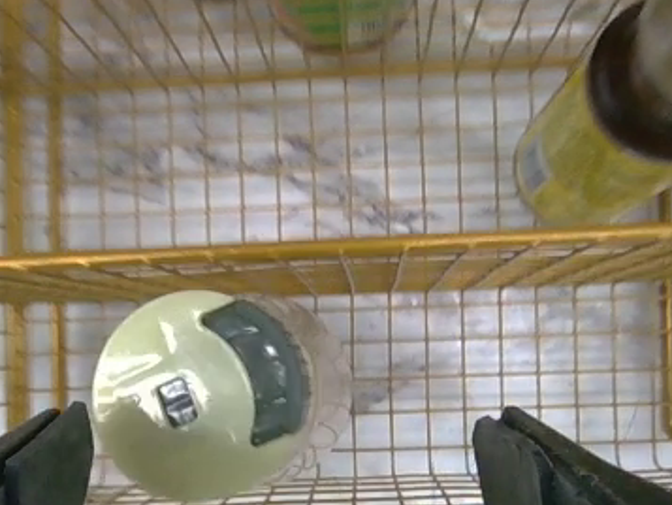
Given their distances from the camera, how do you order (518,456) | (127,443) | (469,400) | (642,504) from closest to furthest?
1. (642,504)
2. (518,456)
3. (127,443)
4. (469,400)

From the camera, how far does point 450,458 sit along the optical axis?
298 mm

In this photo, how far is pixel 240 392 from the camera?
15.7cm

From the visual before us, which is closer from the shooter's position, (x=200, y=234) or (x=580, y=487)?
(x=580, y=487)

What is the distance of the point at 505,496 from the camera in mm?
127

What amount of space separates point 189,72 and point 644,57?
0.689ft

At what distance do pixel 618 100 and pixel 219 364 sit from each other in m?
0.101

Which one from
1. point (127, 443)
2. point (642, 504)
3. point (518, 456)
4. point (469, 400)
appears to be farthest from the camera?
point (469, 400)

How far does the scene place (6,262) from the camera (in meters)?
0.150

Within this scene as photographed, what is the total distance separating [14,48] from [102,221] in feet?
0.241

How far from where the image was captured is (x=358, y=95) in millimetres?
308

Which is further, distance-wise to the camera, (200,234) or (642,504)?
(200,234)

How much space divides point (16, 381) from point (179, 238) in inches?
3.41

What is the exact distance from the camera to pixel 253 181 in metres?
0.309

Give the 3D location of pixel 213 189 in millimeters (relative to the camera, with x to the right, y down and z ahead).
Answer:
(-51, -26, 309)

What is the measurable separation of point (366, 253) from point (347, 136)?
16.2cm

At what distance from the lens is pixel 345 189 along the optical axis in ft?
1.005

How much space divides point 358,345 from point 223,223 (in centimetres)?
7.5

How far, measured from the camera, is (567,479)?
0.099m

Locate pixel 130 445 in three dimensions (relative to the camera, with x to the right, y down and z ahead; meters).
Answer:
(-0.045, 0.042, 0.156)

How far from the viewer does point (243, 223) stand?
1.006ft

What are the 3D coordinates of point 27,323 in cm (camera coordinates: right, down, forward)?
(-11.5, 2.6, 26.9)

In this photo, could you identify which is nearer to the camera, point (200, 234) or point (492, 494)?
point (492, 494)
